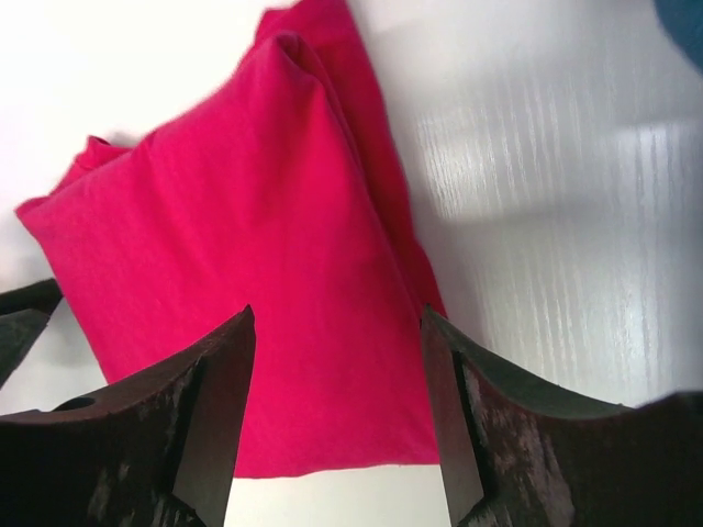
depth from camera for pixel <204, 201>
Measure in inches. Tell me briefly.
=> Pixel <204, 201> lies at roughly 7.8 inches from the camera.
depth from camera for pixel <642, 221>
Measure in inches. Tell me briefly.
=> Pixel <642, 221> lies at roughly 6.4 inches from the camera.
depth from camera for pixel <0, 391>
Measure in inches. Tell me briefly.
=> Pixel <0, 391> lies at roughly 17.3 inches from the camera.
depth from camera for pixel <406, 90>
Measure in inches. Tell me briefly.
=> Pixel <406, 90> lies at roughly 7.3 inches from the camera.
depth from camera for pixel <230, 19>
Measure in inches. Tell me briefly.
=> Pixel <230, 19> lies at roughly 8.4 inches from the camera.
